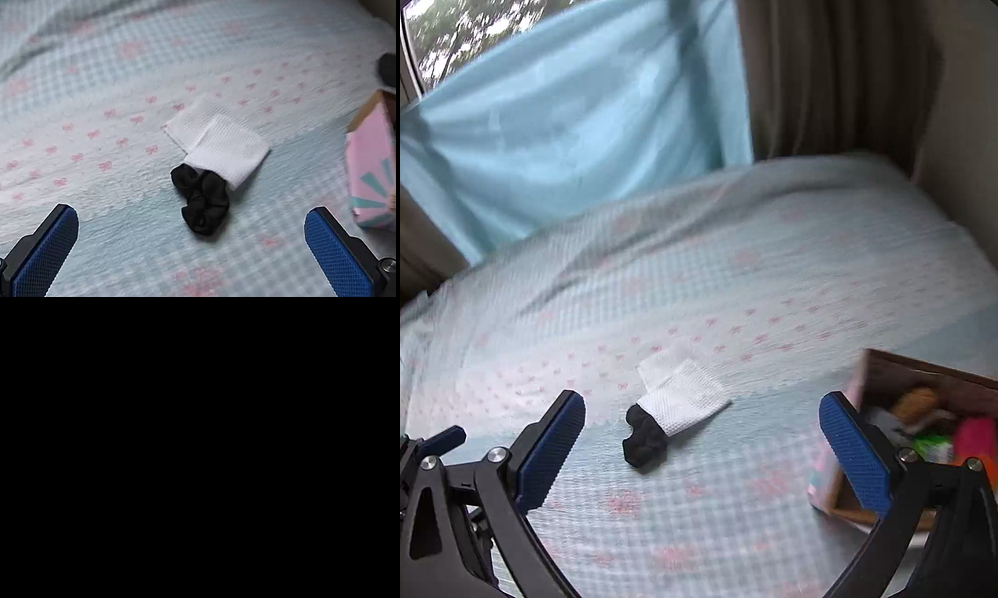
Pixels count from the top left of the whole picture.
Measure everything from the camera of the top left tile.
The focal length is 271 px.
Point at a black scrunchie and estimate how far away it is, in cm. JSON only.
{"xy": [201, 202], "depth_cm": 29.0}
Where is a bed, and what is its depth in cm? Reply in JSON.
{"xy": [104, 60], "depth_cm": 40.3}
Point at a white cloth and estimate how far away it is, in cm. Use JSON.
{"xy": [221, 148], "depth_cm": 34.7}
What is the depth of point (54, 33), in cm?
41.2
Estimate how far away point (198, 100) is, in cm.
38.4
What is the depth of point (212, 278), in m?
0.26
